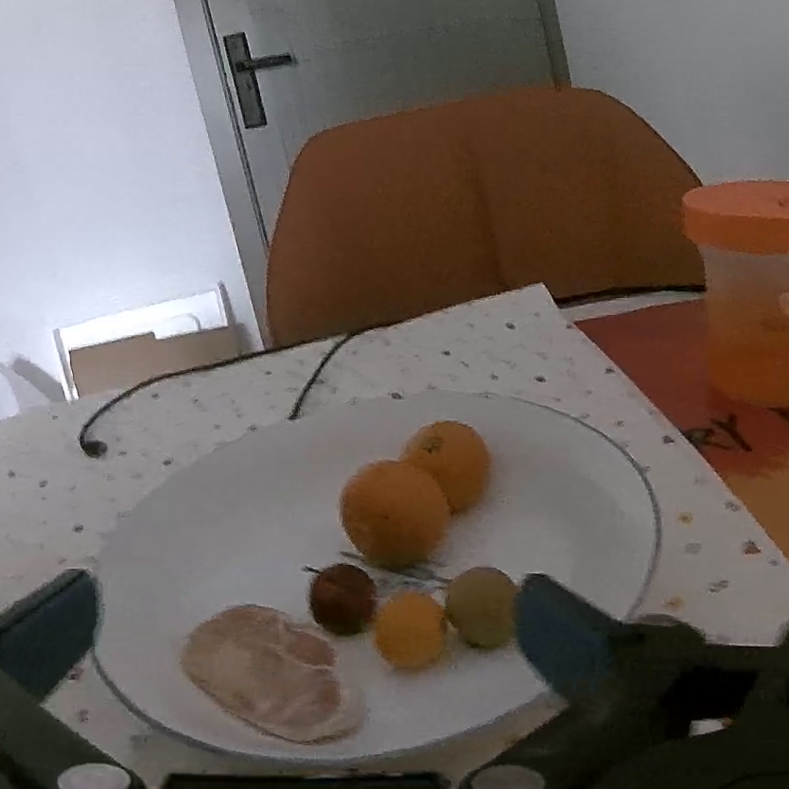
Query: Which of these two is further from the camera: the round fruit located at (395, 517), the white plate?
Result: the white plate
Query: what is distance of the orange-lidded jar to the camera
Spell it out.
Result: two hundred sixty-eight millimetres
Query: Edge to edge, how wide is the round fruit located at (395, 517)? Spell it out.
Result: thirty-nine millimetres
